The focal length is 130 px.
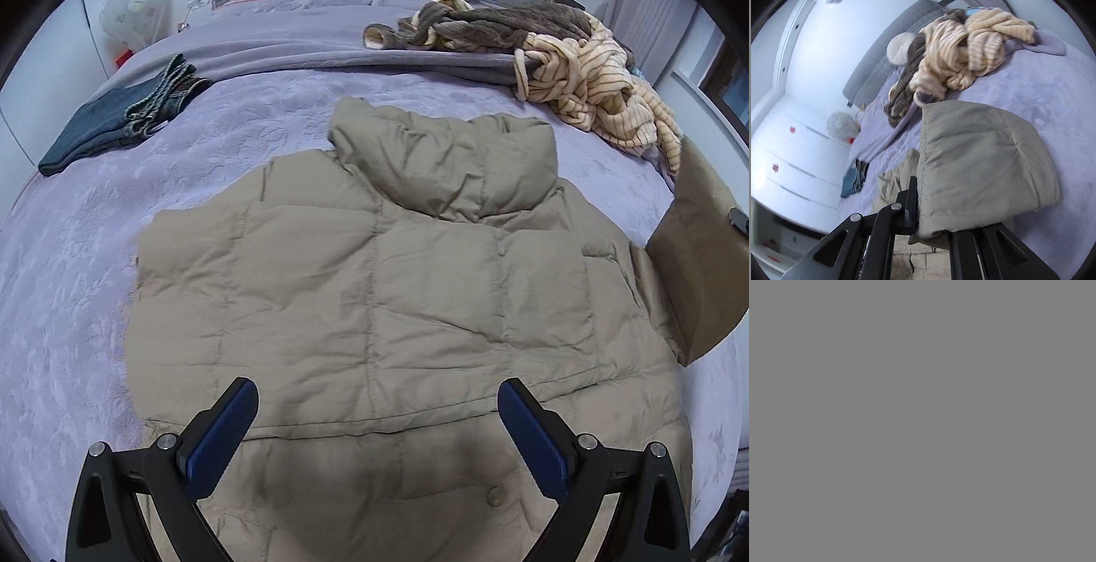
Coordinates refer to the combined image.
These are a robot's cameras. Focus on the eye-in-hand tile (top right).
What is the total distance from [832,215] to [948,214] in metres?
2.06

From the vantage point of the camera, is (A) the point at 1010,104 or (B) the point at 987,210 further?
(A) the point at 1010,104

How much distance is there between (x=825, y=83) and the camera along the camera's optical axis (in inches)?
57.50

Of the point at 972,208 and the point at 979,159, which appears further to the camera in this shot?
the point at 979,159

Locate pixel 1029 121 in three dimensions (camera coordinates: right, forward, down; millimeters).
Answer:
(238, 213, -56)

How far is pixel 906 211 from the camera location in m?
0.07

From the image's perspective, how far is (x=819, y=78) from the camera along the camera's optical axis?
1.36m

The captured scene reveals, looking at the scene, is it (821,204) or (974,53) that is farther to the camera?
(821,204)

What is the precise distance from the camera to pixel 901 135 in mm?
624

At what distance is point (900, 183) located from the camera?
15.22 inches

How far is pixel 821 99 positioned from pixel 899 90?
2.04 meters

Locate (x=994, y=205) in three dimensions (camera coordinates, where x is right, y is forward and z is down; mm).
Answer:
(42, 61, 33)

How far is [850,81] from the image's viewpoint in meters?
1.40

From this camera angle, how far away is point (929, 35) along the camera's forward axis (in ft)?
1.18

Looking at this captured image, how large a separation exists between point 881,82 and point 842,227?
160.3cm

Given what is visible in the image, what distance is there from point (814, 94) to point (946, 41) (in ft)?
7.44

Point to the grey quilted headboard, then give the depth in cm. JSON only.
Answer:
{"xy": [880, 60], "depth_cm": 119.8}

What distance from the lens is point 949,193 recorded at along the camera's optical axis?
0.236 ft
